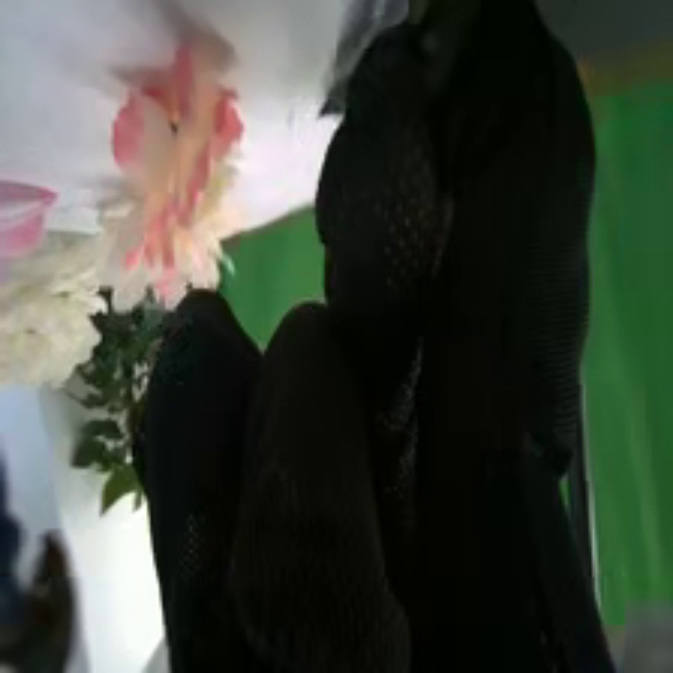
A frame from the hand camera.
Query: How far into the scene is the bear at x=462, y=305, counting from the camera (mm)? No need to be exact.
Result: I don't see the bear anywhere in the frame.
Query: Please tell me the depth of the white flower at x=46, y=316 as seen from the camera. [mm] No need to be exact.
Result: roughly 173 millimetres
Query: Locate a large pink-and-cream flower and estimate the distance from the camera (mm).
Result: x=169, y=157, 91 millimetres
